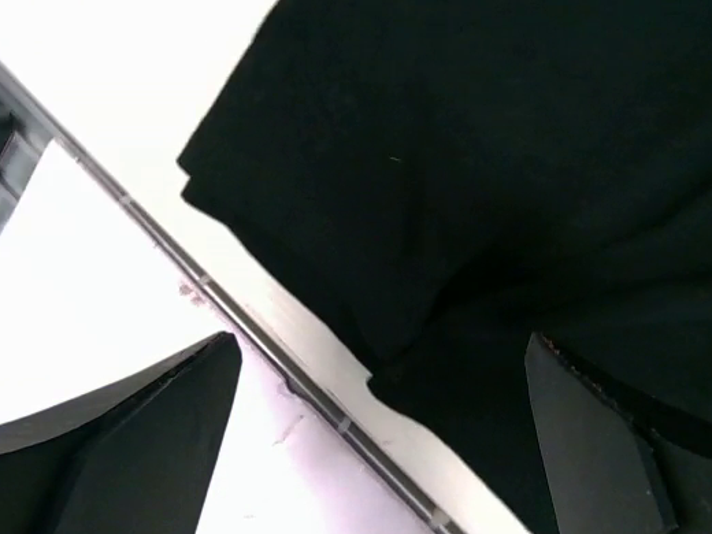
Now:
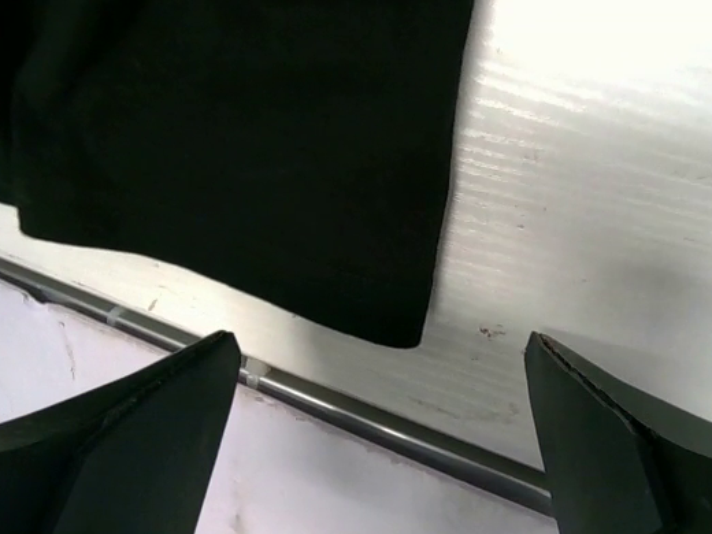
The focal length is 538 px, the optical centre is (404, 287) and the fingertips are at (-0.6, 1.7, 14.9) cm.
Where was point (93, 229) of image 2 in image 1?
[414, 405]
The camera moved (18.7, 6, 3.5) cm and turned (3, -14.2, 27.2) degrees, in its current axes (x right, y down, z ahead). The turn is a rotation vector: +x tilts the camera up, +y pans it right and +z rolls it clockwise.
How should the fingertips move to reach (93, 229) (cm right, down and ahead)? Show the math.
Same point in image 1: (414, 405)
Lens distortion: small
With the camera's turn undone = (414, 405) rotated by (-3, 14.2, -27.2) degrees = (611, 389)
Disparity in x = 611 − 93 = 518 px
Pixels from centre = 611 − 404 = 207 px
Depth = (focal length × move right − pixels from centre × move ahead) ÷ disparity = (538 × 18.7 − 207 × 3.5) ÷ 518 = (10060.6 − 724.5) ÷ 518 = 9336.1 ÷ 518 = 18.0 cm
Right of the camera = (x − centre x) × depth ÷ focal length = (93 − 404) × 18.0 ÷ 538 = -10.4 cm
Down from the camera = (y − centre y) × depth ÷ focal length = (229 − 287) × 18.0 ÷ 538 = -1.9 cm
Offset = (right, down, depth) − fingertips = (-10.4, -1.9, 18.0) − (-0.6, 1.7, 14.9) = (-9.8, -3.6, 3.1) cm
If I closed now, would that point be between the fingertips? no
